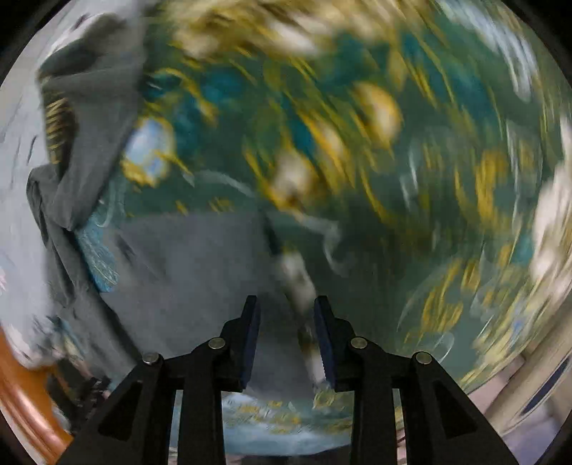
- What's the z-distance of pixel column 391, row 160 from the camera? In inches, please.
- Pixel column 391, row 160 sits 4.3 in from the camera.
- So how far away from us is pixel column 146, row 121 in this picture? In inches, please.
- The camera sees pixel column 146, row 121 at a depth of 5.4 in.
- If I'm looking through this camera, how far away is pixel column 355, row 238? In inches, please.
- The camera is separated from pixel column 355, row 238 by 5.0 in.
